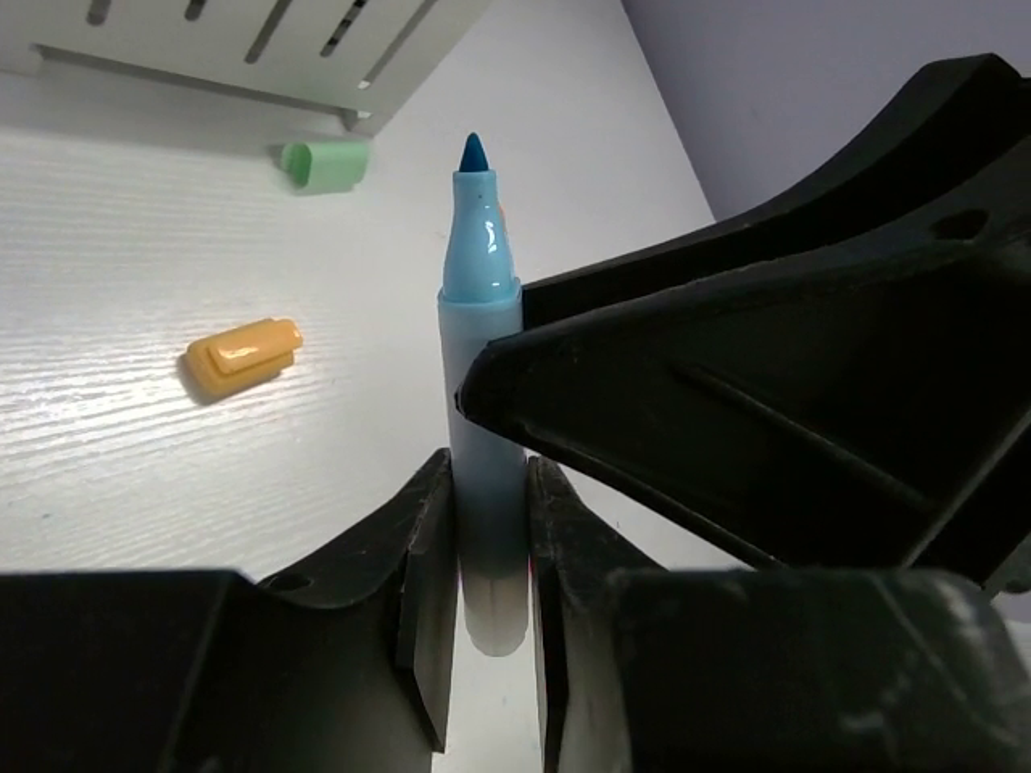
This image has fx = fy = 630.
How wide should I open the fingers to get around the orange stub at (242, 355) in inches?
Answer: 1.0 inches
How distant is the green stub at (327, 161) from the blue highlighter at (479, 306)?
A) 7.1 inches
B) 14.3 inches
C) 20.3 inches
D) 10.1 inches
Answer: D
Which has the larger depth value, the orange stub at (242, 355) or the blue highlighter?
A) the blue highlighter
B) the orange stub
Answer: B
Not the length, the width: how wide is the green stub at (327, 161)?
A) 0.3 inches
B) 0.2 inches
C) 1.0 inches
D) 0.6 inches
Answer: C
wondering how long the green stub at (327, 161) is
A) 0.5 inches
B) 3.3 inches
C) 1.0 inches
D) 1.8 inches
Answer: D
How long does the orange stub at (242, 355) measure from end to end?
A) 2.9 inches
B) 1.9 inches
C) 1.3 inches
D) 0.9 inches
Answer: B
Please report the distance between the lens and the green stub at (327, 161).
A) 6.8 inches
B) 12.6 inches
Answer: B
